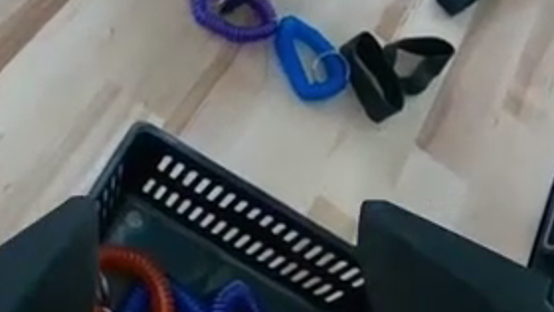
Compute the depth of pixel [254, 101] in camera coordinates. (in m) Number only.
0.385
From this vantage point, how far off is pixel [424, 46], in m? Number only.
0.438
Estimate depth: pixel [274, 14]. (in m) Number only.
0.408
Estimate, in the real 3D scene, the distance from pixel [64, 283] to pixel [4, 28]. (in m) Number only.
0.297
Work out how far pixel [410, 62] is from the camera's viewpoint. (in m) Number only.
0.430
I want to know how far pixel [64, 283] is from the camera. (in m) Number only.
0.078
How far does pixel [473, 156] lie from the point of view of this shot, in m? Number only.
0.441
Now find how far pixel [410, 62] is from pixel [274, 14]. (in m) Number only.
0.094
